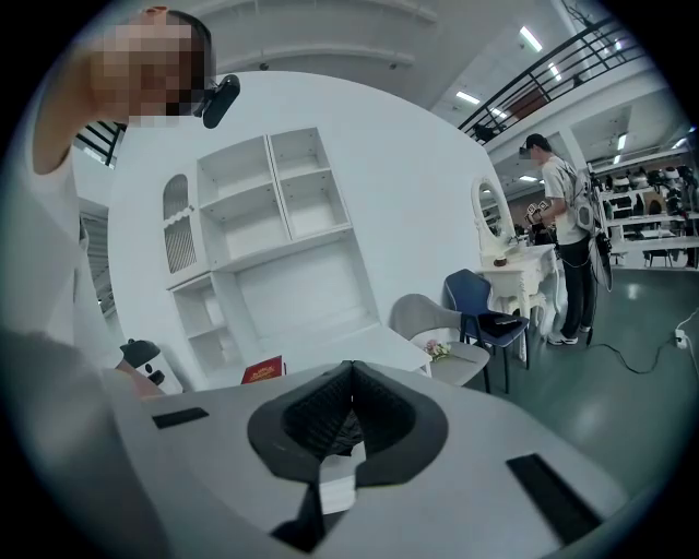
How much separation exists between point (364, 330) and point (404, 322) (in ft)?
1.144

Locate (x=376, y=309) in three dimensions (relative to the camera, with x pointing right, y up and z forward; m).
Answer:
(0.123, -0.152, 0.835)

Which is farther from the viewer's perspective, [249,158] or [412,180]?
[412,180]

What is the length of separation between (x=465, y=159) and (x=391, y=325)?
1802 millimetres

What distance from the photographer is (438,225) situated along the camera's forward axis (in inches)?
46.15

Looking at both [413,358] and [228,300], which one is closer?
[413,358]

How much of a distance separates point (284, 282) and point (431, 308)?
970 mm

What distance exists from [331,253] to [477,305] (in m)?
1.180

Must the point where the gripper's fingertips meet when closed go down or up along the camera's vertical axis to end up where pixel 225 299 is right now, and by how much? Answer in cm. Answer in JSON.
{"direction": "down", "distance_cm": 4.1}

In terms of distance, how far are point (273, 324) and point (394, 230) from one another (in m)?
0.992

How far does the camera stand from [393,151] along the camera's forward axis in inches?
42.26

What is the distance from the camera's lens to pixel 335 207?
87.3cm

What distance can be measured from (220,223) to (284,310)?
652mm

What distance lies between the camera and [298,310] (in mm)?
953

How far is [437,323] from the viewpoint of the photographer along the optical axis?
103.4cm

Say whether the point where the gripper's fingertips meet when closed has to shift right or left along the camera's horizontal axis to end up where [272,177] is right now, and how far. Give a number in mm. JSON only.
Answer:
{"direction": "left", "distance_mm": 377}

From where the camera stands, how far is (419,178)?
112.9 centimetres

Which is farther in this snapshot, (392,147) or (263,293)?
(392,147)

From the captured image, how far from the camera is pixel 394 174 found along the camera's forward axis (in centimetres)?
107.7

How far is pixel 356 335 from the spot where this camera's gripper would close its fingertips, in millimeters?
721

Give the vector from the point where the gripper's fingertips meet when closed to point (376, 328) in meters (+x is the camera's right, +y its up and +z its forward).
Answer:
(0.128, -0.189, 0.702)

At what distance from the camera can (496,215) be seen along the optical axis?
1363 millimetres

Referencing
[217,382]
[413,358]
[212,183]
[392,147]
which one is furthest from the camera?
[392,147]

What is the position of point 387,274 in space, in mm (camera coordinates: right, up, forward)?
(231, 37, 1079)

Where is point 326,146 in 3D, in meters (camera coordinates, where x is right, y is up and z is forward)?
(-0.139, 0.703, 0.722)

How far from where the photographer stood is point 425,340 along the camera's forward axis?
1093 millimetres

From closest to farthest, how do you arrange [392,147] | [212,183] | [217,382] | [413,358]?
1. [413,358]
2. [217,382]
3. [212,183]
4. [392,147]
